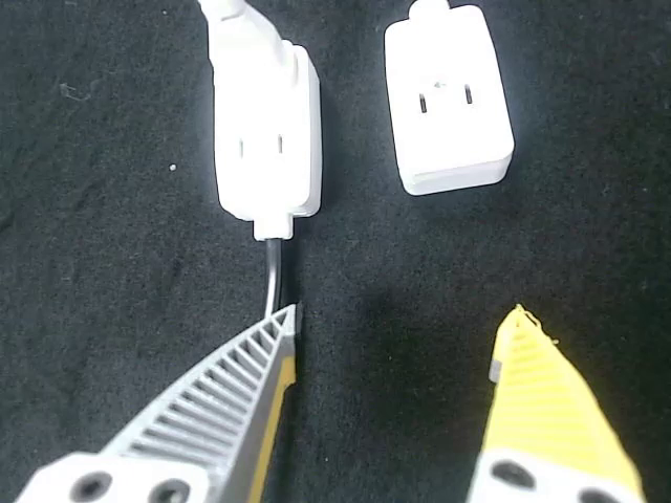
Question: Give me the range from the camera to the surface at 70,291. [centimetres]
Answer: About 16.4 centimetres from the camera.

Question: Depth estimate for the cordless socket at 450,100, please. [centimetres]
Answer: Close to 12.8 centimetres.

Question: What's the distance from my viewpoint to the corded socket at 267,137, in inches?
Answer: 5.4 inches.

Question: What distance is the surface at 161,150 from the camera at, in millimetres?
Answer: 166 millimetres, roughly.

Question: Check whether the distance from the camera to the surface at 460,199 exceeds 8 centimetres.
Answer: yes

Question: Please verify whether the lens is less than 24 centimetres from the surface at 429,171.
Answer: yes

